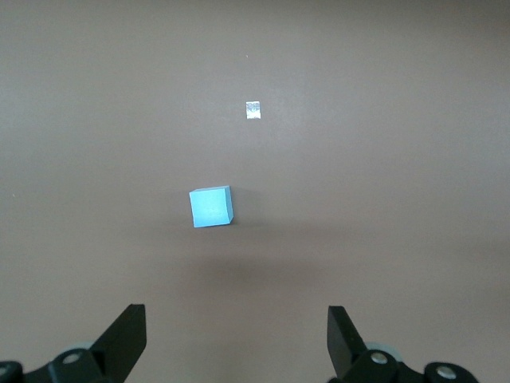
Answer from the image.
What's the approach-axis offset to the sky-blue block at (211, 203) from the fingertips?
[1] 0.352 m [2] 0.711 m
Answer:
1
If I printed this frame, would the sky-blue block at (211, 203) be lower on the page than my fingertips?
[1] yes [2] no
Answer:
2
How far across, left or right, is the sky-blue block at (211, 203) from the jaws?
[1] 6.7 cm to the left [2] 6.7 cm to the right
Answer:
1
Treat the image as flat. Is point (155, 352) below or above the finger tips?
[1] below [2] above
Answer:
1
